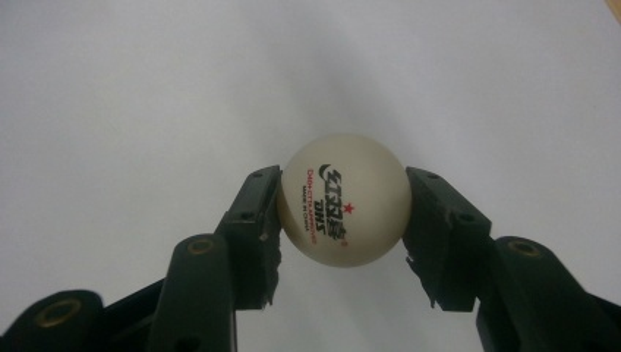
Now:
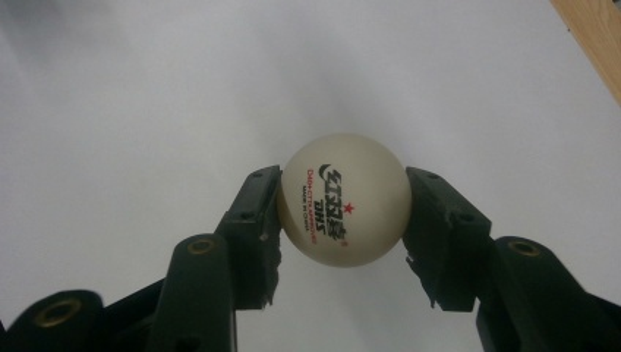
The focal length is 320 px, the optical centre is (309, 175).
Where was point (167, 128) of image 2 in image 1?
[140, 71]
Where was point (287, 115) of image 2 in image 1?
[271, 55]
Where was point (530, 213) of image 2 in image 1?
[535, 155]
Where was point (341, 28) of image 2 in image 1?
out of view
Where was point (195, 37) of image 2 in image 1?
out of view
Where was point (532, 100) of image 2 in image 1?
[536, 35]
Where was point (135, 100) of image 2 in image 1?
[103, 42]
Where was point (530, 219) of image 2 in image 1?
[535, 161]
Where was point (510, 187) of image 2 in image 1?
[513, 127]
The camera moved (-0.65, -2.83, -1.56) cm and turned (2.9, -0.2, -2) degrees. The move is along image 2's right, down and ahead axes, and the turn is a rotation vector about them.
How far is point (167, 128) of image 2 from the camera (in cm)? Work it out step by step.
Same point in image 1: (140, 71)
Lens distortion: small
Without the rotation = (140, 71) rotated by (-2.9, 0.2, 2) degrees = (147, 83)
Parallax in y = 83 - 128 = -45 px
Pixels from centre = 83 - 175 = -92 px
Depth = (focal length * move down - pixels from centre * move ahead) / parallax = (320 * (-2.83) - (-92) * (-1.56)) / (-45) = (-905.6 - 143.52) / (-45) = -1049.12 / (-45) = 23.3 cm
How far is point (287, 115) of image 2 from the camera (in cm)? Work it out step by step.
Same point in image 1: (271, 55)
Lens distortion: small
Without the rotation = (271, 55) rotated by (-2.9, 0.2, 2) degrees = (277, 72)
Parallax in y = 72 - 115 = -43 px
Pixels from centre = 72 - 175 = -103 px
Depth = (focal length * move down - pixels from centre * move ahead) / parallax = (320 * (-2.83) - (-103) * (-1.56)) / (-43) = (-905.6 - 160.68) / (-43) = -1066.28 / (-43) = 24.8 cm
